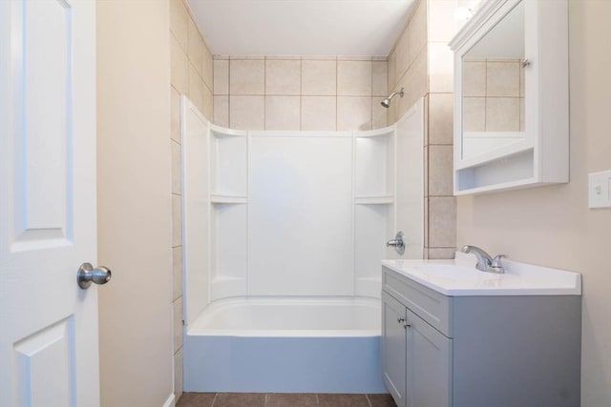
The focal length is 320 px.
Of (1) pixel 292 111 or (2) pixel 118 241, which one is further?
(1) pixel 292 111

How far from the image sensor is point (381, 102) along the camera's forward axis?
2.56 meters

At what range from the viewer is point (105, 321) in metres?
1.18

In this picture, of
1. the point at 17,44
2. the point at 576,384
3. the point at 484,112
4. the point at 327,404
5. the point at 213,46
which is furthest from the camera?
the point at 213,46

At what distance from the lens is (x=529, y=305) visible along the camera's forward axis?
3.56ft

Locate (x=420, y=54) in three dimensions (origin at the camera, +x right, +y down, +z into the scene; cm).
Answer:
(71, -92, 200)

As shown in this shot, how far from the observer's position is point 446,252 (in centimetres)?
188

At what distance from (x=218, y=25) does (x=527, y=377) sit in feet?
8.57

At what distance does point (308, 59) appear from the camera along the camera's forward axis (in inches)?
109

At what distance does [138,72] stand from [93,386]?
4.05 feet

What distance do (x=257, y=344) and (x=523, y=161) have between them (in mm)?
1699

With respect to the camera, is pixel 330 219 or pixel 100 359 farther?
pixel 330 219

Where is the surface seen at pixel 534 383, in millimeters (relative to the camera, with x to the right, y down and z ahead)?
(757, 597, 1070)

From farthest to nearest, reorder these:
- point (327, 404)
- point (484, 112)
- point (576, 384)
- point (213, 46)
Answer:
point (213, 46), point (327, 404), point (484, 112), point (576, 384)

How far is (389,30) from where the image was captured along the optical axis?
2.37 m

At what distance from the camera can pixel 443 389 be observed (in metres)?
1.12

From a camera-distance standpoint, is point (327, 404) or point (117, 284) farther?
point (327, 404)

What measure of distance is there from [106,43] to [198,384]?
73.8 inches

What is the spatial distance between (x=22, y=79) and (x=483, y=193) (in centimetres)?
169

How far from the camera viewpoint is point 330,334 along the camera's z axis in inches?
77.9

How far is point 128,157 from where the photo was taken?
1.35 m

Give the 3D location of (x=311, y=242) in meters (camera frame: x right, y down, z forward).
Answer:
(0.05, 0.34, 2.79)

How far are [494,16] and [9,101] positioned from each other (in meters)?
1.71
